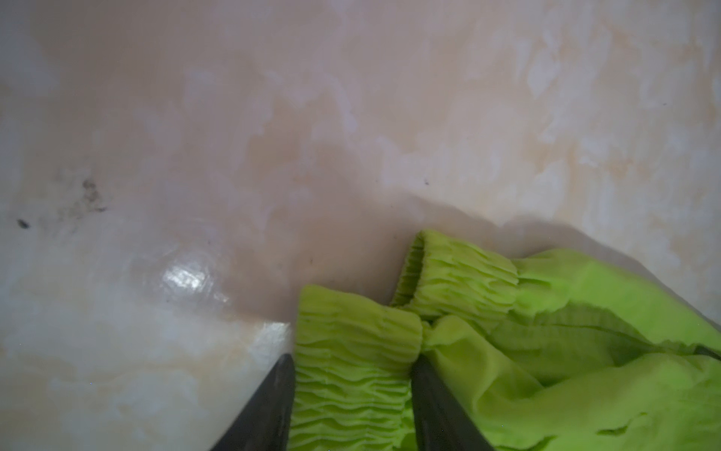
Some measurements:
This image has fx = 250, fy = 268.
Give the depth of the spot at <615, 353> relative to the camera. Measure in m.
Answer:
Approximately 0.143 m.
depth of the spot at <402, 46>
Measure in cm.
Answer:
9.2 cm from the camera.
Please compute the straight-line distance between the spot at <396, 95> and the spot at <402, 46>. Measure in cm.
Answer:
Looks like 1.5 cm.
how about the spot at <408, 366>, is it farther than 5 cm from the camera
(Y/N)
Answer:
Y
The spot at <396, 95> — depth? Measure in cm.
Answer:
It's roughly 9.6 cm from the lens.
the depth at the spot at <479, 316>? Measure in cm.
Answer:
The depth is 11.1 cm.
